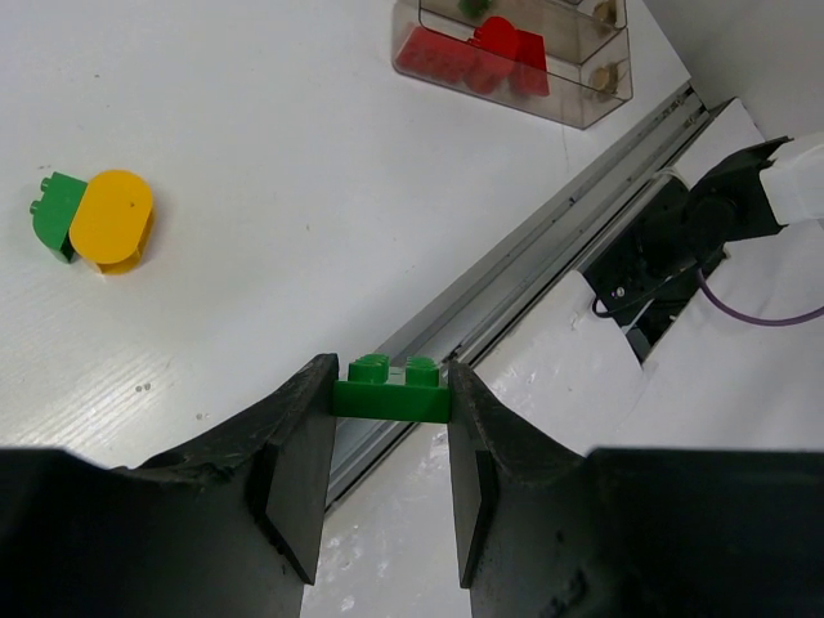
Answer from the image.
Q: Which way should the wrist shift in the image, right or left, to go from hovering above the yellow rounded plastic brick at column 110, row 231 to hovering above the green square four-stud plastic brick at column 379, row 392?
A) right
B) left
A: A
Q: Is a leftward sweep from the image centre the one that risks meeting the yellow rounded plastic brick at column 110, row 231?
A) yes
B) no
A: A
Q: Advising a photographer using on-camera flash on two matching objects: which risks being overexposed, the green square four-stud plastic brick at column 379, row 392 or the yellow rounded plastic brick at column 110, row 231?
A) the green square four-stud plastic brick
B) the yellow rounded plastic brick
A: A
